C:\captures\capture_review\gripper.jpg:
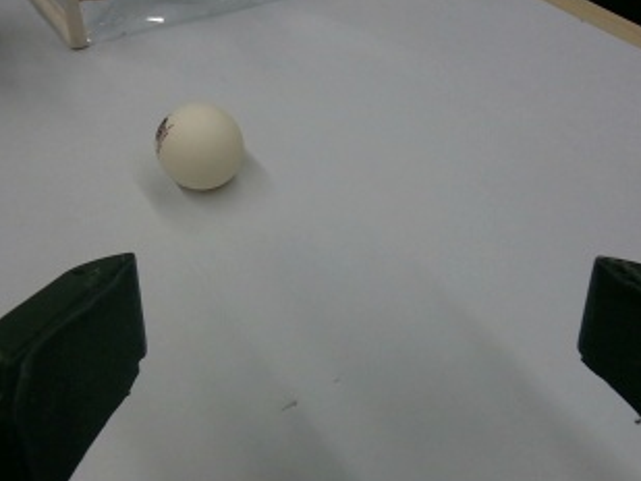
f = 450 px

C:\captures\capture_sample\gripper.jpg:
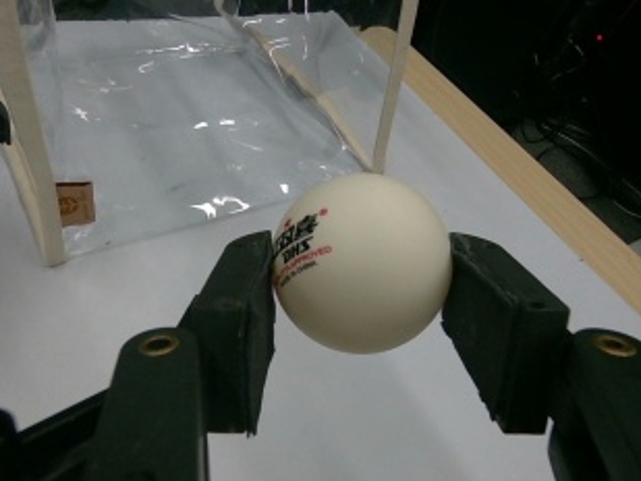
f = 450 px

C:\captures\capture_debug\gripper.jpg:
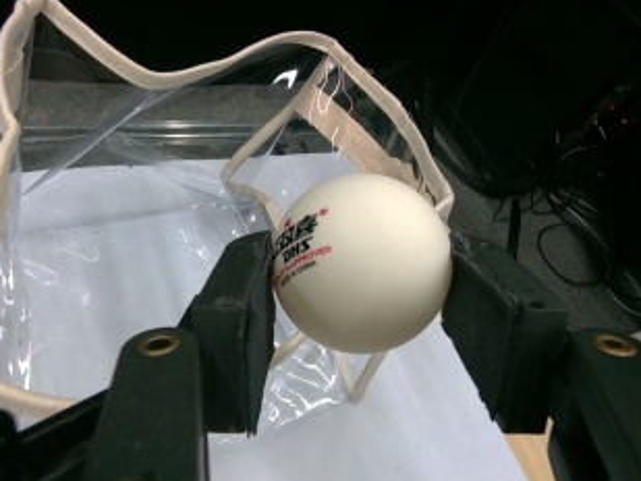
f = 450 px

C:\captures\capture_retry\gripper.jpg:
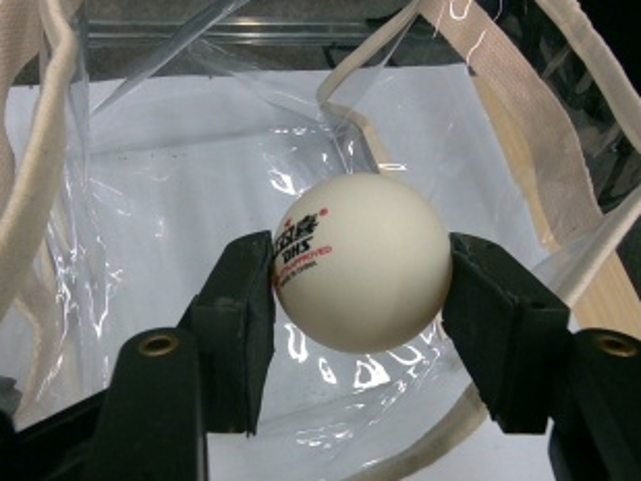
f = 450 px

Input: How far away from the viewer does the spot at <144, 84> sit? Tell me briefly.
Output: Estimated at 13.4 inches.
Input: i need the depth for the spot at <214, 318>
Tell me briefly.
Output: That's 2.7 inches.
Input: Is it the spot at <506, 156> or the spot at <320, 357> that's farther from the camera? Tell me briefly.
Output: The spot at <506, 156> sits farther back.
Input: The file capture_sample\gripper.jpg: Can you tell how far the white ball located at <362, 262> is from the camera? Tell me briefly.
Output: The camera is 2.8 inches from the white ball located at <362, 262>.
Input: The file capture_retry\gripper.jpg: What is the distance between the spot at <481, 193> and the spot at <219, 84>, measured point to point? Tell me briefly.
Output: Approximately 9.3 inches.
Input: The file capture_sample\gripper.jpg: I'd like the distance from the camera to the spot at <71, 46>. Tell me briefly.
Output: I'd say 15.4 inches.
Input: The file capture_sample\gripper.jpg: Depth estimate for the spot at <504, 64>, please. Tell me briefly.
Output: 58.2 inches or so.
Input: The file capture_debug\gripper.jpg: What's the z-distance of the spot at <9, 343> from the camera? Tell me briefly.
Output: I'd say 12.0 inches.
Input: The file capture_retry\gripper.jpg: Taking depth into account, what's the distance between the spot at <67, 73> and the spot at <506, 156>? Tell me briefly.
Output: Around 15.0 inches.
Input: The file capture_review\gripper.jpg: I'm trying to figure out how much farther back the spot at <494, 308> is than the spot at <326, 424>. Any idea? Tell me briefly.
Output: by 1.4 inches
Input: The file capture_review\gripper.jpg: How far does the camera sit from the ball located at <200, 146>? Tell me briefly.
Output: Approximately 7.6 inches.
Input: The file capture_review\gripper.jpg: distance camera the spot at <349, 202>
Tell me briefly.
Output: Roughly 8.7 inches from the viewpoint.
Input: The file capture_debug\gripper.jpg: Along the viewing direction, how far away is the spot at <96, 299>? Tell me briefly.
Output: 13.5 inches, roughly.
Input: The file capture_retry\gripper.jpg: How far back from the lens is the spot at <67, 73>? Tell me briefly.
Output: The camera is 4.1 inches from the spot at <67, 73>.
